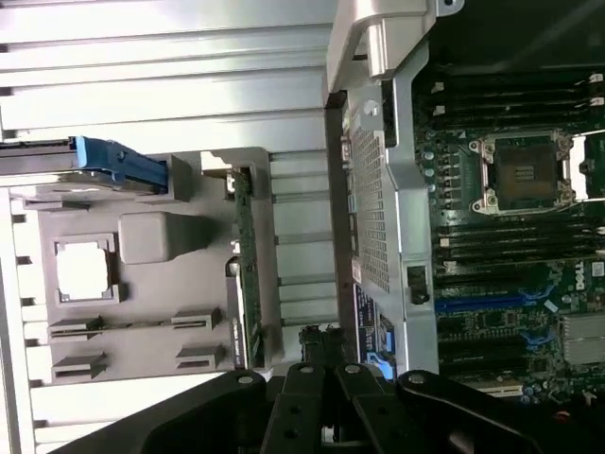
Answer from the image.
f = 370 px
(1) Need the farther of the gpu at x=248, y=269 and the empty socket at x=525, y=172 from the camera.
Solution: The empty socket
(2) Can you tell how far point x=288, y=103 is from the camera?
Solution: 13.7 inches
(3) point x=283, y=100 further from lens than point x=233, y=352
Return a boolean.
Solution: True
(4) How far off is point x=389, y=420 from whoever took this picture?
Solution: 3.2 inches
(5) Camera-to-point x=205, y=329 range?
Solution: 12.9 inches
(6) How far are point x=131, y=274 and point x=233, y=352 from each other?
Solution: 5.3 inches
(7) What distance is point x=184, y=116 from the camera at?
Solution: 13.7 inches
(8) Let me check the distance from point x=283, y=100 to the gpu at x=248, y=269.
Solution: 6.5 inches
